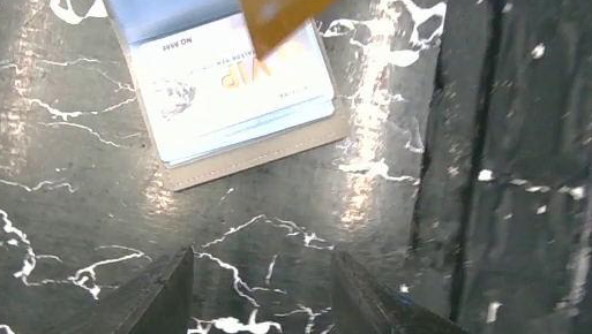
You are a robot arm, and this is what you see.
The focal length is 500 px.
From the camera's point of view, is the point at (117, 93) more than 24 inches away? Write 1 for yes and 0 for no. 0
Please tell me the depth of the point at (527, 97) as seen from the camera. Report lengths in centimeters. ~29.4 centimeters.
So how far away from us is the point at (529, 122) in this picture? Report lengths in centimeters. ~29.3 centimeters.
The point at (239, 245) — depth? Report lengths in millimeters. ~268 millimeters.
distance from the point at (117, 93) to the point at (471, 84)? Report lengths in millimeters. ~198 millimeters.
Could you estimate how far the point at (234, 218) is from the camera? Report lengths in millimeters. ~269 millimeters.
